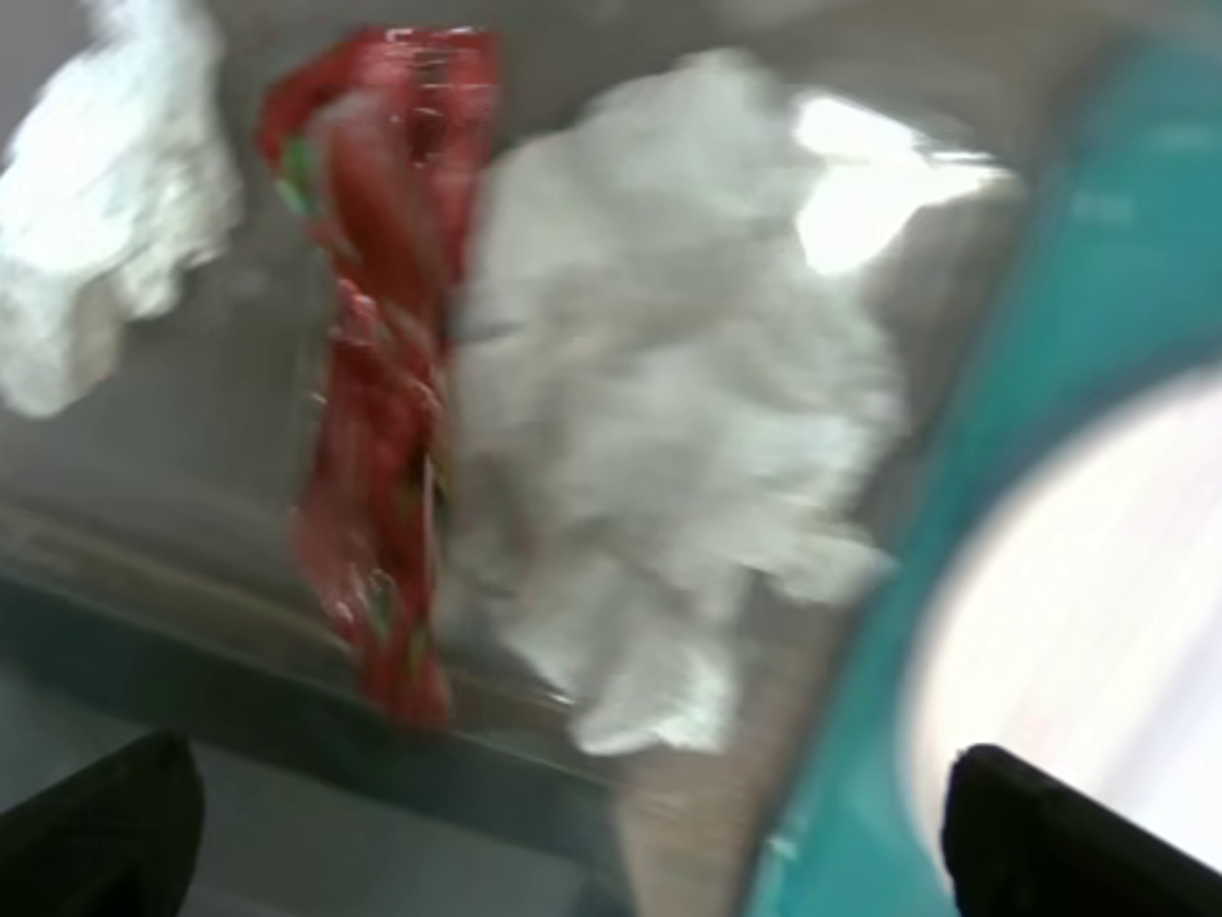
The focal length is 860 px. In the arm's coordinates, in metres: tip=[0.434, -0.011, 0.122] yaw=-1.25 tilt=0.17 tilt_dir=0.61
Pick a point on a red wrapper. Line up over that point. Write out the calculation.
Red wrapper: at (372, 117)
Spot straight below the gripper: (593, 514)
Error right in the picture ~ -0.042 m
Error up in the picture ~ 0.078 m
Picture right, in the arm's axes = (cos(yaw), sin(yaw)) = (cos(-1.25), sin(-1.25)) = (0.315, -0.949)
Picture up, in the arm's axes = (-sin(yaw), cos(yaw)) = (0.949, 0.315)
Move = error right * picture right + error up * picture up = -0.042 * (0.315, -0.949) + 0.078 * (0.949, 0.315) = (0.061, 0.064) m
New position = tip + move = (0.434, -0.011) + (0.061, 0.064) = (0.495, 0.053) m
Length of the move = sqrt(0.061**2 + 0.064**2) = 0.088 m
Lined up to begin with (within 0.02 m)? 0.088 >= 0.02, so no
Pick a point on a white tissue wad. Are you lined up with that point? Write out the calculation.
White tissue wad: at (109, 214)
Spot straight below the gripper: (593, 514)
Error right in the picture ~ -0.094 m
Error up in the picture ~ 0.061 m
Picture right, in the arm's axes = (cos(yaw), sin(yaw)) = (cos(-1.25), sin(-1.25)) = (0.315, -0.949)
Picture up, in the arm's axes = (-sin(yaw), cos(yaw)) = (0.949, 0.315)
Move = error right * picture right + error up * picture up = -0.094 * (0.315, -0.949) + 0.061 * (0.949, 0.315) = (0.028, 0.108) m
New position = tip + move = (0.434, -0.011) + (0.028, 0.108) = (0.462, 0.097) m
Length of the move = sqrt(0.028**2 + 0.108**2) = 0.112 m
Lined up (within 0.02 m)? 0.112 >= 0.02, so no
